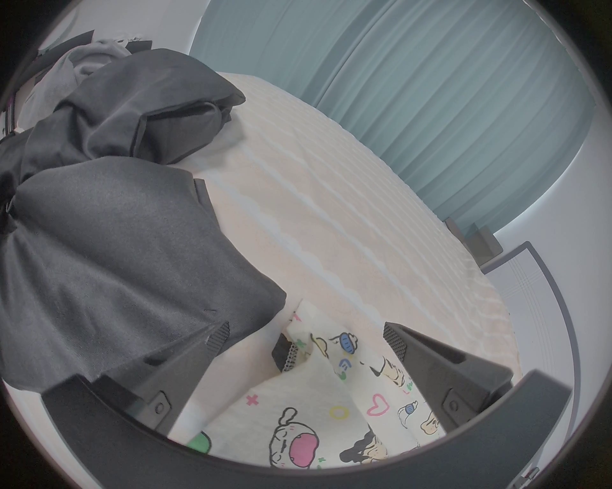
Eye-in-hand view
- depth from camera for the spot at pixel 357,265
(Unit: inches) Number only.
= 7.6
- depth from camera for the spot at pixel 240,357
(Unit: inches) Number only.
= 3.5
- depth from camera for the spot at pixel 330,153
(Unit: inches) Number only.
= 15.0
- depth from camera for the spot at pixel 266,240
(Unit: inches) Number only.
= 5.8
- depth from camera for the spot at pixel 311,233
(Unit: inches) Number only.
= 7.2
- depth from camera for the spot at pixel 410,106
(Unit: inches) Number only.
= 28.7
